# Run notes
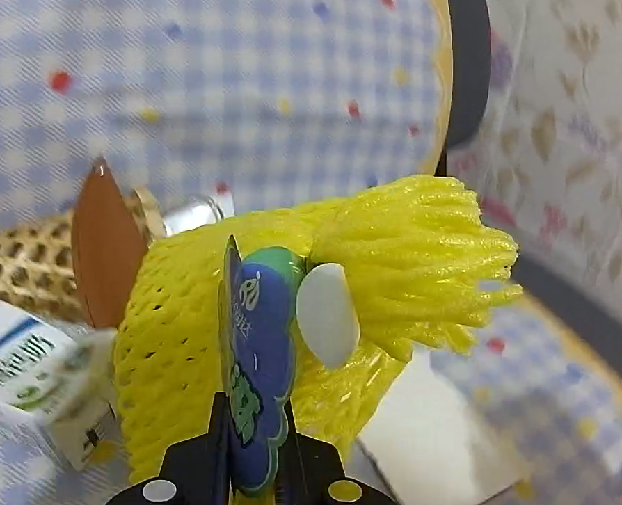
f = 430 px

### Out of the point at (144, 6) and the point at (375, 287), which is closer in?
The point at (375, 287).

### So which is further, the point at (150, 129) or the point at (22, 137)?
The point at (150, 129).

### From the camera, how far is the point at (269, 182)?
Approximately 38.2 cm.

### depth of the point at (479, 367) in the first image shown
Approximately 29.0 cm.

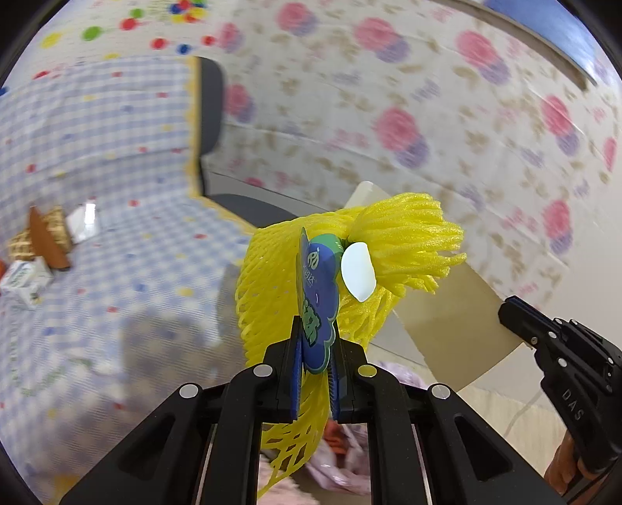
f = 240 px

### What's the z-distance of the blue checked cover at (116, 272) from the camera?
Approximately 24.6 cm.

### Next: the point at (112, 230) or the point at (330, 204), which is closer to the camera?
The point at (112, 230).

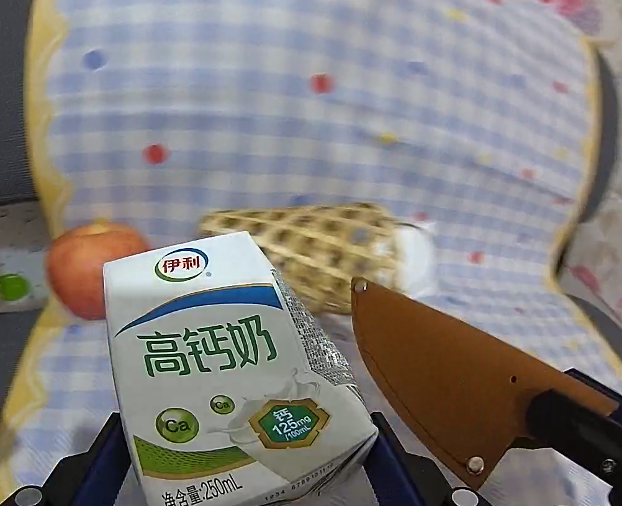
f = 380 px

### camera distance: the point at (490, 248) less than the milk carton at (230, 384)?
No.

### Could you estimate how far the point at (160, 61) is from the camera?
Approximately 22.4 cm.

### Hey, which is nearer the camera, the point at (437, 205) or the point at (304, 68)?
The point at (304, 68).

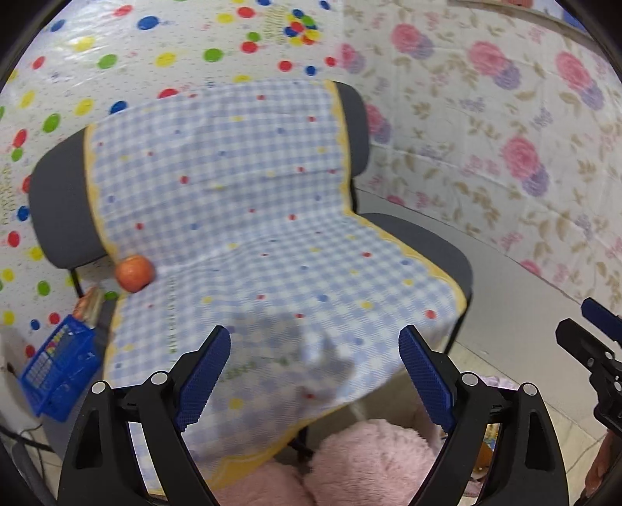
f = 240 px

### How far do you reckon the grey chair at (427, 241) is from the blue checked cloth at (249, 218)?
Approximately 38.5 cm.

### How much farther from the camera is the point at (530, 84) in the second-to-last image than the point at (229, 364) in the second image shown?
11.3 cm.

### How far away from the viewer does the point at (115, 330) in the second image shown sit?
Approximately 17.7 cm.

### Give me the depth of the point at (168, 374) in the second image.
Approximately 17.4 cm.

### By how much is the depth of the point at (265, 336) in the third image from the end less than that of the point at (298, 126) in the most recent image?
32.8 cm.

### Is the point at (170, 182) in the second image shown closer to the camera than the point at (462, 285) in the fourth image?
No.

